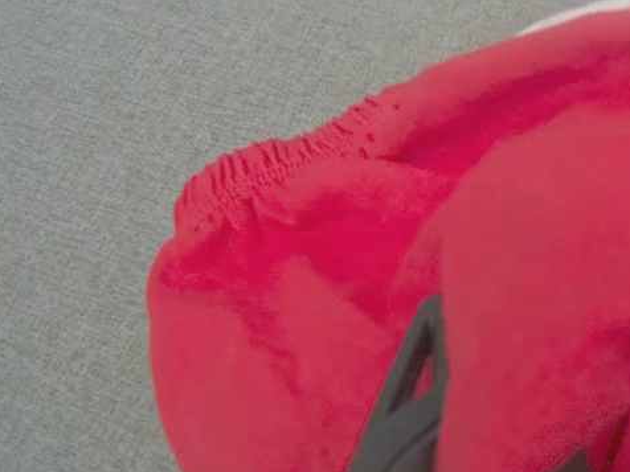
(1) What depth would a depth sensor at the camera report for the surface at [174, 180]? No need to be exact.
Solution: Roughly 239 millimeters.
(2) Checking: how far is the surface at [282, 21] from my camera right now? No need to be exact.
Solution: Roughly 261 millimeters.
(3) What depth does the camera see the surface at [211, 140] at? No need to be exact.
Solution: Roughly 242 millimeters.
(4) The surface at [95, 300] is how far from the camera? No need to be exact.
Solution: Roughly 228 millimeters.
